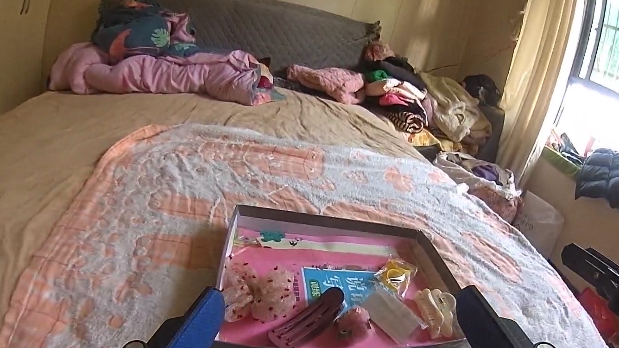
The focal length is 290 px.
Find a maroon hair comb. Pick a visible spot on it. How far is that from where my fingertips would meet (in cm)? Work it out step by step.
Where the fingertips would meet: pixel (337, 286), depth ~ 13.1 cm
Maroon hair comb: pixel (307, 319), depth ~ 28.3 cm
Forward = object depth - fingertip depth = 28.3 - 13.1 = 15.2 cm
Right of the fingertips ~ -3.2 cm
Down from the fingertips ~ 7.8 cm
Distance = sqrt(forward**2 + right**2 + down**2) = sqrt(15.2**2 + (-3.2)**2 + 7.8**2) = 17.4 cm
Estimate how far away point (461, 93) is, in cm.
176.2
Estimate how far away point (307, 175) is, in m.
0.61
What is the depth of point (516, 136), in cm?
158.6
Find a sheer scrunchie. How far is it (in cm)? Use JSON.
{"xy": [260, 287], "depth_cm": 28.4}
